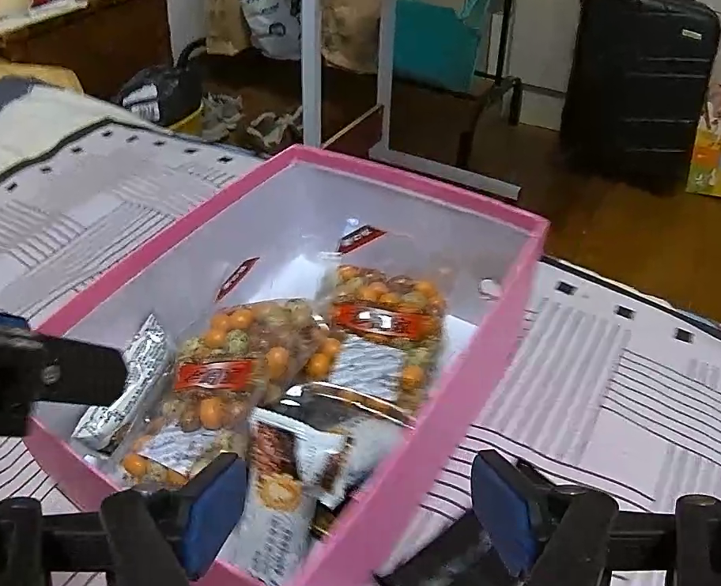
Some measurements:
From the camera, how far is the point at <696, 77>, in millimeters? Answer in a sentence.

The camera sees the point at <696, 77> at a depth of 1214 millimeters.

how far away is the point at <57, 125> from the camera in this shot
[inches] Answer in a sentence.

Measured from the camera, the point at <57, 125> is 29.8 inches away.

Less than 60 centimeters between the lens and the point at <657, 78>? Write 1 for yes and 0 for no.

0

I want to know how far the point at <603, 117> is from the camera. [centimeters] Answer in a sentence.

The point at <603, 117> sits 139.8 centimeters from the camera.

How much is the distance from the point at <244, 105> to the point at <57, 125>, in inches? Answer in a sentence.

The point at <57, 125> lies at a distance from the point at <244, 105> of about 39.2 inches.

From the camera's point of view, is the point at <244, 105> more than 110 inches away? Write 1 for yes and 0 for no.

0

